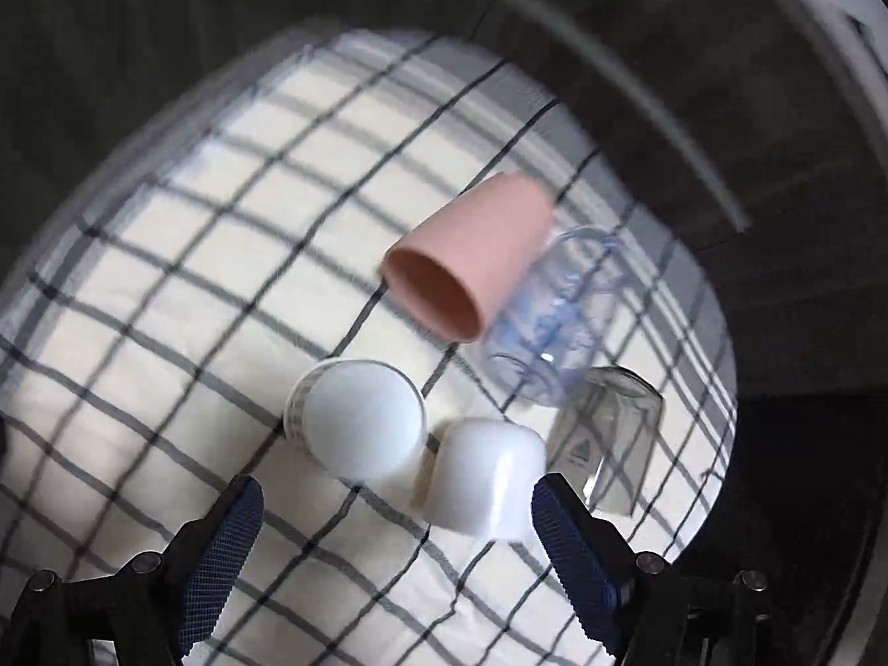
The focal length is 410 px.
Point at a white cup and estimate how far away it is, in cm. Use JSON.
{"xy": [488, 470], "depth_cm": 20.9}
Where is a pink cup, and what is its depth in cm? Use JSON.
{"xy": [462, 261], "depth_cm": 20.5}
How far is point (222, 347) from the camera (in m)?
0.239
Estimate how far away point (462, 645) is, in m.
0.254
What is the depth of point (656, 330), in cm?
31.9
